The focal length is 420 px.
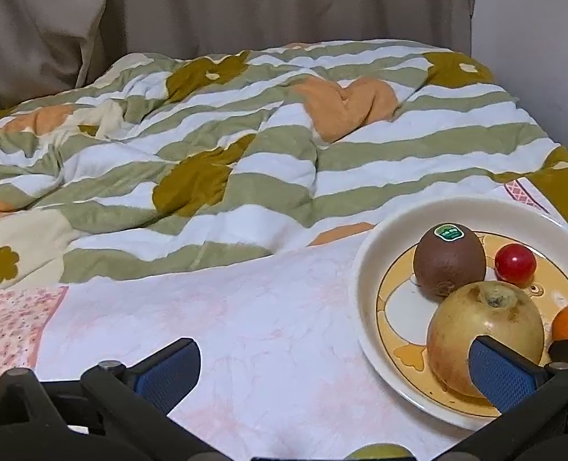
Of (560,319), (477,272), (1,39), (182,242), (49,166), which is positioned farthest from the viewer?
(1,39)

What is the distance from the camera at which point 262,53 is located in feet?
3.61

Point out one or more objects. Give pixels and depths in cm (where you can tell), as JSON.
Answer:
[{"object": "cream plate", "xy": [374, 259], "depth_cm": 29.9}, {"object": "striped flowered quilt", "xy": [220, 151], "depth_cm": 79.4}, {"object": "brown kiwi", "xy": [449, 254], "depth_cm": 27.0}, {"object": "yellow apple", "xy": [481, 327]}, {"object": "red cherry tomato", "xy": [516, 263], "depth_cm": 27.6}]

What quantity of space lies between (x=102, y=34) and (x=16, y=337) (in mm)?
1124

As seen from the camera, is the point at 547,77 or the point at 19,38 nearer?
the point at 547,77

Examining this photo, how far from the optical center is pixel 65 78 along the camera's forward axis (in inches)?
45.90

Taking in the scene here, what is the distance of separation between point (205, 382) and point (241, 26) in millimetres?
1234

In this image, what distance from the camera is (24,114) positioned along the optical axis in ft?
3.07

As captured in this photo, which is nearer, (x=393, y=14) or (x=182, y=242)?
(x=182, y=242)

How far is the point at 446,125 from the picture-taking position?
0.77 meters

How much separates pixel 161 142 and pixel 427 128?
53.8cm

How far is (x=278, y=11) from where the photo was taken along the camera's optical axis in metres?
1.21

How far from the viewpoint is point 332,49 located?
1114mm

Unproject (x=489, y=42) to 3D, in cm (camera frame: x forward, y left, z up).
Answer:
(107.7, -60.1, 57.8)

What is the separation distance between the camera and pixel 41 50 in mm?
1071

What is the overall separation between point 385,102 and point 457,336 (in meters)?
0.72

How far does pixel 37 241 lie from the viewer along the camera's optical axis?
0.65 m

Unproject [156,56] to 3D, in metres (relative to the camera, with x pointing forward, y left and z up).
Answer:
(1.210, 0.409, 0.542)
